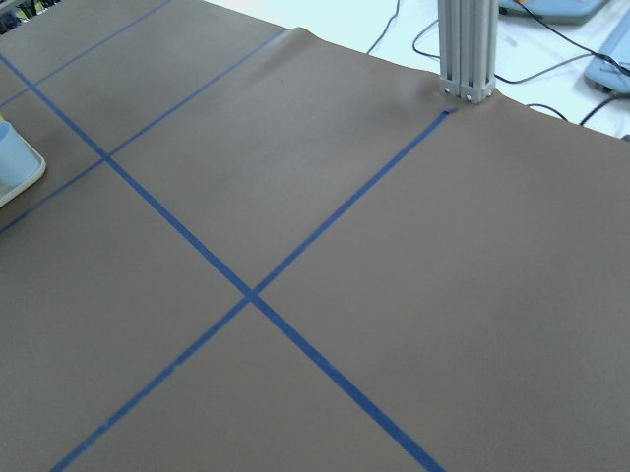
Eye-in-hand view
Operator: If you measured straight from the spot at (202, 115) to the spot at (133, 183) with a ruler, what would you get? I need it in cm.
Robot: It comes to 16 centimeters.
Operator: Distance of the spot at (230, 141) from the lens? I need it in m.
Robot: It's 0.67 meters away.
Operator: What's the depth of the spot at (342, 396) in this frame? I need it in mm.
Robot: Looks like 401 millimeters.
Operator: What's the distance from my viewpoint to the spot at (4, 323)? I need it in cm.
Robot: The depth is 56 centimeters.
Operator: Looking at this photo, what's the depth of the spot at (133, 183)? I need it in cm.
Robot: Approximately 67 centimeters.
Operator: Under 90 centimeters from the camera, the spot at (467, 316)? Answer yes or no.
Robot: yes
